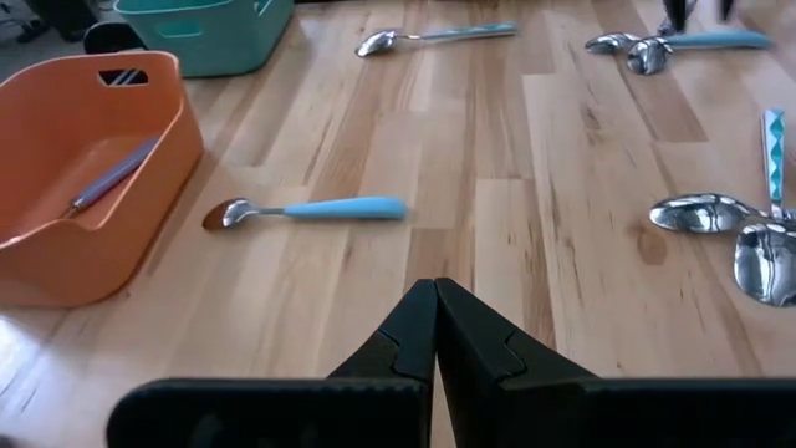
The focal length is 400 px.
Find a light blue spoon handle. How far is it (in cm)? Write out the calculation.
Position in the image: (374, 207)
Edges: (285, 207), (406, 207)
Size in the image = 406 - 285 = 121 px
Actual size ≈ 8.9 cm
Distance from the camera = focal length · actual size / size in the image = 400 · 8.9 / 121 = 29.4 cm
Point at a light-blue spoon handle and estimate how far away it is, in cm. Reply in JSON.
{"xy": [504, 29], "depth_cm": 43.7}
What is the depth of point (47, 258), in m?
0.224
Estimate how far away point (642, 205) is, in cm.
27.3
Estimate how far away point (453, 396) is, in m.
0.084
